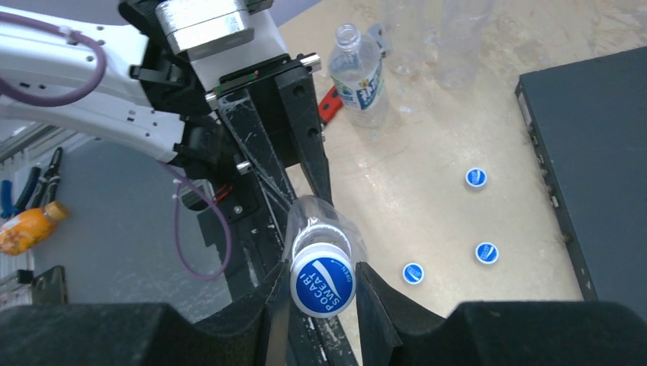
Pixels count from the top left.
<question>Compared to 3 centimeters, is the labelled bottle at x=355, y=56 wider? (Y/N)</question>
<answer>Y</answer>
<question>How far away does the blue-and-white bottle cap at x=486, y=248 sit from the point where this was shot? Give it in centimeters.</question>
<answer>The blue-and-white bottle cap at x=486, y=248 sits about 45.1 centimeters away.</answer>
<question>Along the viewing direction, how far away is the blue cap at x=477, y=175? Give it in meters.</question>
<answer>The blue cap at x=477, y=175 sits about 0.483 meters away.</answer>
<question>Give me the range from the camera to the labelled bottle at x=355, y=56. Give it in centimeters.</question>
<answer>Approximately 42.4 centimeters.</answer>
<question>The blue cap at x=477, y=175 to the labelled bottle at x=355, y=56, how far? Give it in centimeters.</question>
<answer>~24.4 centimeters</answer>
